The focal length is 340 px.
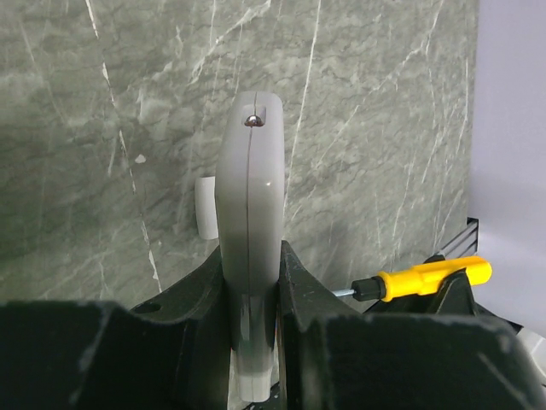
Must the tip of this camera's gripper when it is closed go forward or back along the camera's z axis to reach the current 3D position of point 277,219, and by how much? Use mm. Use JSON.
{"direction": "back", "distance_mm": 65}

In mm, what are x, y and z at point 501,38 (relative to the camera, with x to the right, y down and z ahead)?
(385, -283, 555)

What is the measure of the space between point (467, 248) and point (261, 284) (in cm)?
69.7

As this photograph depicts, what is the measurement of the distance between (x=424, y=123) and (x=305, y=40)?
25.5cm

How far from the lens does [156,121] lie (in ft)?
0.744

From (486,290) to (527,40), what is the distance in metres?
0.485

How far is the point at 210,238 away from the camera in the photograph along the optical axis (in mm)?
262

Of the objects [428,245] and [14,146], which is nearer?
[14,146]

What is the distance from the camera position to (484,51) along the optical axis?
572mm

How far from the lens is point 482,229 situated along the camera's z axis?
679 millimetres

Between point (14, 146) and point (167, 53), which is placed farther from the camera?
point (167, 53)

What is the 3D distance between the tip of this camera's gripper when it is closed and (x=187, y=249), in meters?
0.124

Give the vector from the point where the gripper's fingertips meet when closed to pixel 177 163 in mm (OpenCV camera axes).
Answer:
(-62, -49, 92)

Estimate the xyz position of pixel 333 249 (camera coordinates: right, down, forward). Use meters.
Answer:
(0.070, 0.048, 0.379)

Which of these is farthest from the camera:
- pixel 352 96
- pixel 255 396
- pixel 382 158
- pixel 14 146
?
pixel 382 158

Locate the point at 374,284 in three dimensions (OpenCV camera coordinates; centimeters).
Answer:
(6.3, 4.7, 20.5)

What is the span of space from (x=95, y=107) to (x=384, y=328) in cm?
21.7

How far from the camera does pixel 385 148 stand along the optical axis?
0.415 metres

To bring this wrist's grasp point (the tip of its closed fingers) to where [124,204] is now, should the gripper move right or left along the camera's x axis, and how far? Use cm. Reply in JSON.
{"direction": "left", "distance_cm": 9.2}

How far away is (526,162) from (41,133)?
0.702m

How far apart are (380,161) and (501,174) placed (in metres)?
0.355

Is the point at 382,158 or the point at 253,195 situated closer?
the point at 253,195

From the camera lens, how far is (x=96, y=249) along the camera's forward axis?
214 millimetres

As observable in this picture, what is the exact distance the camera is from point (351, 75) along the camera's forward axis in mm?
352

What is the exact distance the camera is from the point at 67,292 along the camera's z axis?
20.7 centimetres

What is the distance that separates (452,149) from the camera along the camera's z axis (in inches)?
21.63

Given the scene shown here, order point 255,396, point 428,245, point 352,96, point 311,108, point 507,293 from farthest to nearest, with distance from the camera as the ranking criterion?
point 507,293 → point 428,245 → point 352,96 → point 311,108 → point 255,396
